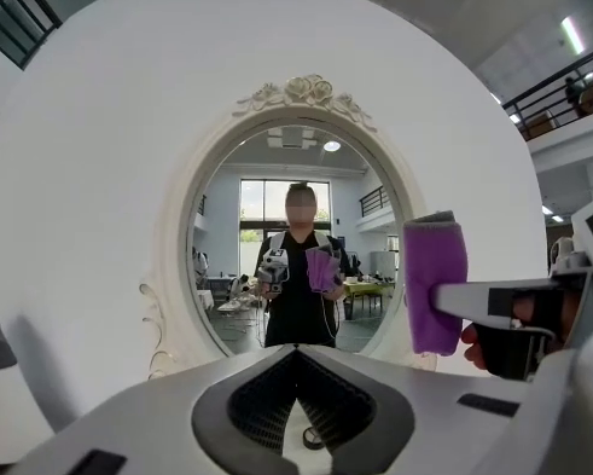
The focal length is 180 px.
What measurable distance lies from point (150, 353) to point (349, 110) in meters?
0.626

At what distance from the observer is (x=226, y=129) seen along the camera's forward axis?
312 millimetres

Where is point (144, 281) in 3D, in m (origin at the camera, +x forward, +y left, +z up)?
(0.258, 0.266, -0.069)

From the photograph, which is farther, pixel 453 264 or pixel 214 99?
pixel 214 99

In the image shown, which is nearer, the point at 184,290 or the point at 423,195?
the point at 184,290

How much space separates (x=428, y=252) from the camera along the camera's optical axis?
132mm

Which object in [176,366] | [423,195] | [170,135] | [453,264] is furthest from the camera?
[423,195]

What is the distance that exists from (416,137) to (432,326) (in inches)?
17.16

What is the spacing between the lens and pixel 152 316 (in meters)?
0.252

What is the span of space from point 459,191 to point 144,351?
787 mm

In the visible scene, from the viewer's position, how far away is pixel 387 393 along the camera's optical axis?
49 millimetres

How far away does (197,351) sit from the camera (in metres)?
0.256

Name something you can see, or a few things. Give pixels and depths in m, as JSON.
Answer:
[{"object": "cloth", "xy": [435, 285], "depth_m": 0.131}]

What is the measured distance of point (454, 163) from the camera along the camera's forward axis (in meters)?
0.382

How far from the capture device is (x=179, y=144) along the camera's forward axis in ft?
0.970

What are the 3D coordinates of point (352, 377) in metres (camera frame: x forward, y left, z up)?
(0.062, -0.024, -0.059)

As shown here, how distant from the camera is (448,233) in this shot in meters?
0.128
